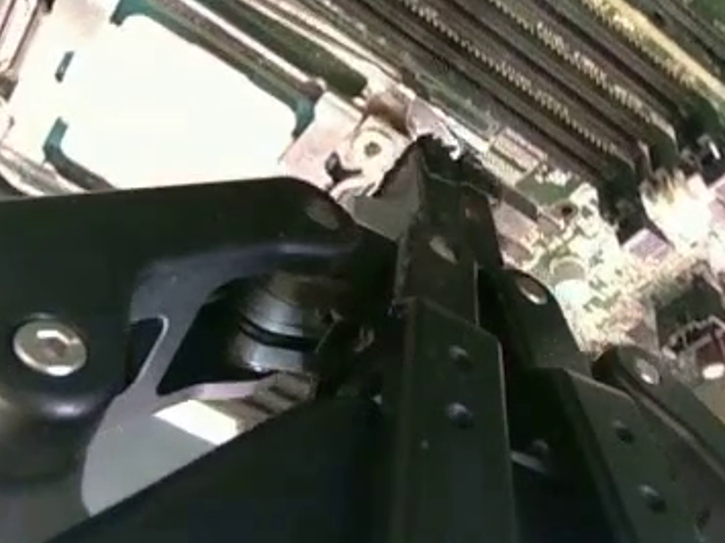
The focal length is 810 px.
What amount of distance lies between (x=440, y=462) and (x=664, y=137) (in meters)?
0.104

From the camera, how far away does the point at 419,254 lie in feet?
0.381

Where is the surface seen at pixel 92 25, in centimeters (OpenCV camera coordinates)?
(-5.1, -4.7, 15.3)

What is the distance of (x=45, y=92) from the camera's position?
0.166 meters

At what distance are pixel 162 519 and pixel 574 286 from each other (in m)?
0.133

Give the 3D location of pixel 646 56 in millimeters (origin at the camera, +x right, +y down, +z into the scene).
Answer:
(52, -40, 146)

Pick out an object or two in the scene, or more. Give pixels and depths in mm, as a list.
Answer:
- cover (19, 31): 158 mm
- cpu (170, 96): 161 mm

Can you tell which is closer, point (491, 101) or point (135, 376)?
point (135, 376)

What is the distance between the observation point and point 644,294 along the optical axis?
0.624ft

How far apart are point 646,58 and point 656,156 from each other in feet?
0.064

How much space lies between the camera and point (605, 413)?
92 mm

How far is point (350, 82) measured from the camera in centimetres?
16.0

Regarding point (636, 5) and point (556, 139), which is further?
point (556, 139)

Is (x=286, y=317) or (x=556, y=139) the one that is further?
(x=556, y=139)

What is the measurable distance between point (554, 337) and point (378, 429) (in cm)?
4.3

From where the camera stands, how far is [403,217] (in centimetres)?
12.8

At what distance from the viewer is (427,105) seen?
0.162 metres

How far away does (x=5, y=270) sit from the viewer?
0.250ft
